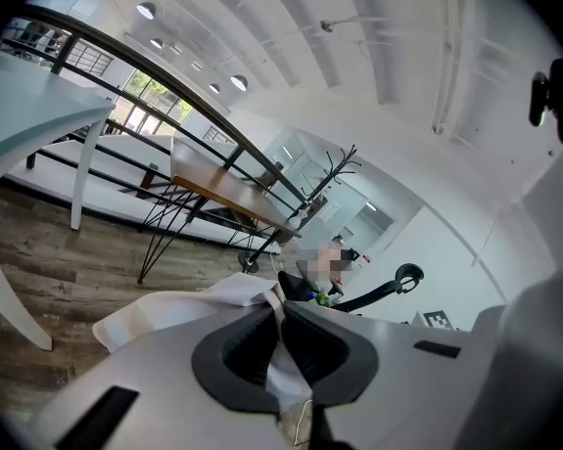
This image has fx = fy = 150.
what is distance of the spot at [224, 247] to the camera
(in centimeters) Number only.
151.1

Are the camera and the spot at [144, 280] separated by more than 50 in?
nope

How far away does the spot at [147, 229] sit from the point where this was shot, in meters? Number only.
0.902

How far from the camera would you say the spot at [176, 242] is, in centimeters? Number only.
106.3

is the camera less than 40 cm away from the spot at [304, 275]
nope

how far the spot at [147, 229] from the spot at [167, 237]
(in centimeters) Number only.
17.6

